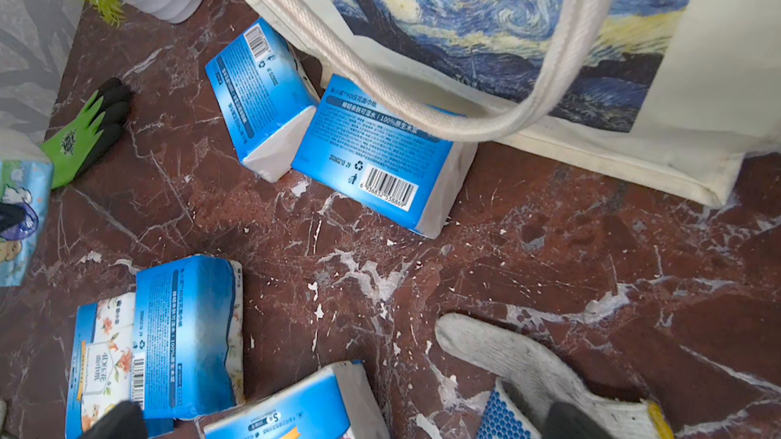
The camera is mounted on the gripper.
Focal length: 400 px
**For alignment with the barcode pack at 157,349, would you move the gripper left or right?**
left

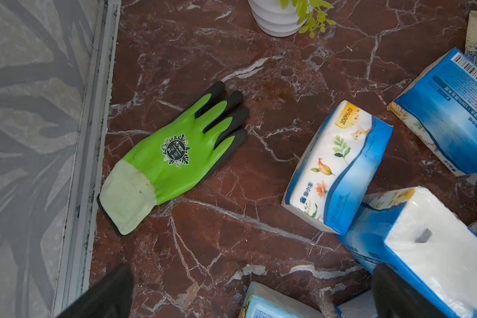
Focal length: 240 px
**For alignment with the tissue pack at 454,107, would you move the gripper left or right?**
right

